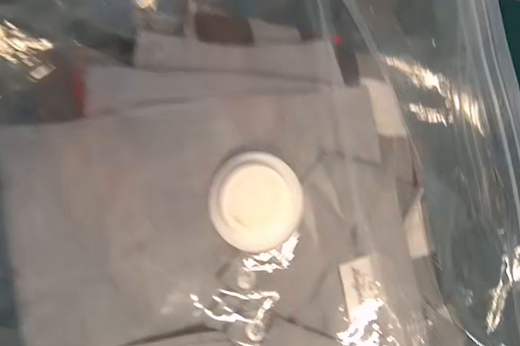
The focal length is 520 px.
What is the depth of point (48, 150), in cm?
29.2
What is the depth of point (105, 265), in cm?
27.3
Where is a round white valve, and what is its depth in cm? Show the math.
Pixel: (256, 200)
Edge pixels: (221, 166), (291, 237)
Span in pixels = √((291 - 221)² + (237 - 166)²) = 100 px
Real span ≈ 5.5 cm
Distance from the camera = focal length · real span / span in pixels = 520 · 5.5 / 100 = 28.6 cm
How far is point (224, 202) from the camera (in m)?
0.284
